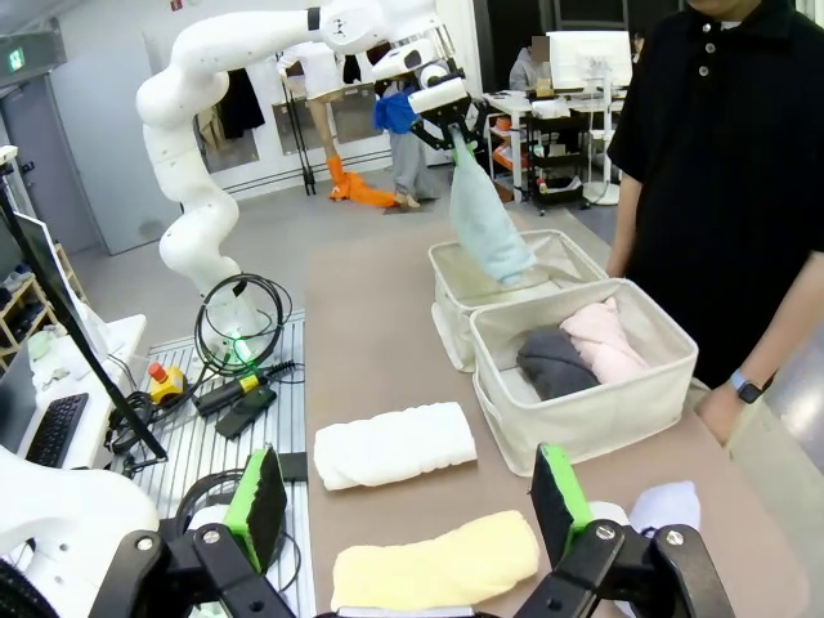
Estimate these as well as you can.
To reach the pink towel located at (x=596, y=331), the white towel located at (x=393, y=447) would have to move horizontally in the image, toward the right.
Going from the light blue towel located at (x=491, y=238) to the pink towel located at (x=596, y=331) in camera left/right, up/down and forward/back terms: 16.7 cm right, 14.4 cm down and 1.6 cm back.
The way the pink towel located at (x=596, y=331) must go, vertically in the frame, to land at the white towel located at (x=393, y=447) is down.
